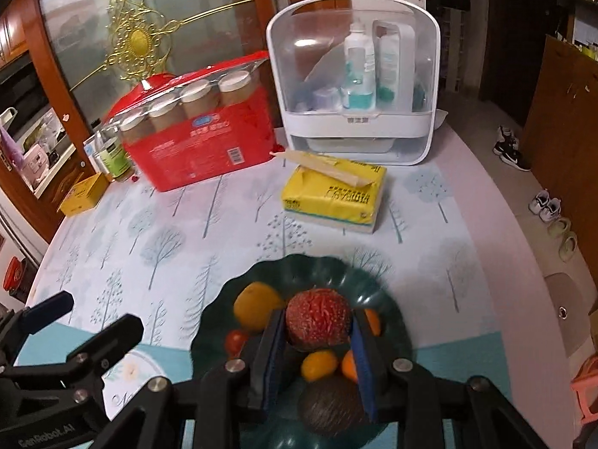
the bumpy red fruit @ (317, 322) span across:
3.0cm
